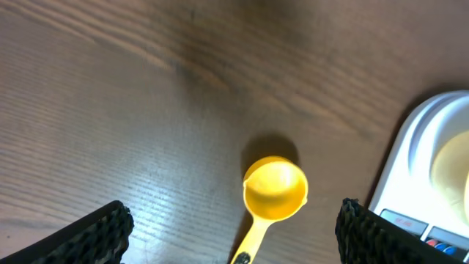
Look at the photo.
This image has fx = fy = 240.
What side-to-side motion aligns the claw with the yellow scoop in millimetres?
Right by 43 millimeters
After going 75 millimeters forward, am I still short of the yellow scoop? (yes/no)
Yes
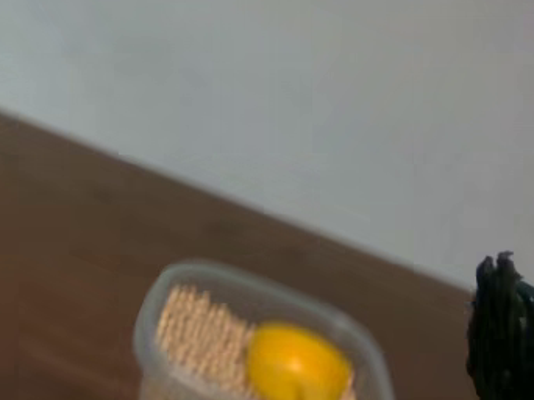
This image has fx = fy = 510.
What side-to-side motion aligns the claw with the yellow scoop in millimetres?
Right by 53 millimeters
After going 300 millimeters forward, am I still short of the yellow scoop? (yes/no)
No
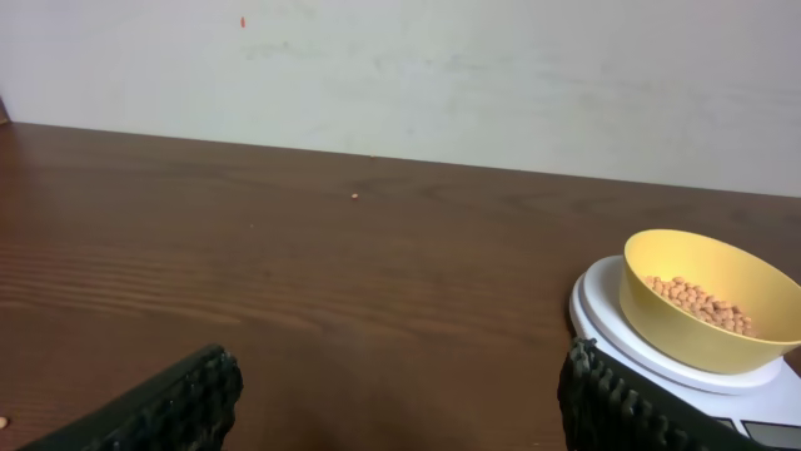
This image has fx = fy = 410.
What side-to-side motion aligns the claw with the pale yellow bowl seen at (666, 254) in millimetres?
Right by 218 millimeters
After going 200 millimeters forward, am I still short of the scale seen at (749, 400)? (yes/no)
No
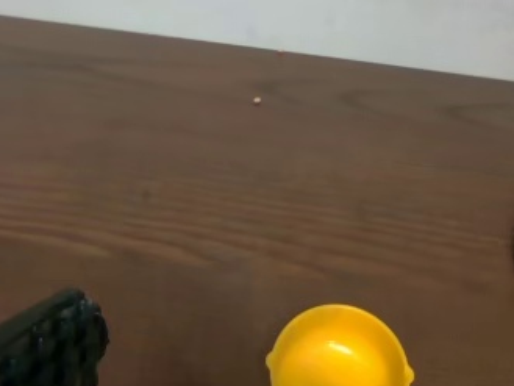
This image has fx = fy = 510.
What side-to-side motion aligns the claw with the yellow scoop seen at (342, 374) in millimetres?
Right by 8 millimeters
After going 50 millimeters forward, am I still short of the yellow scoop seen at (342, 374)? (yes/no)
Yes
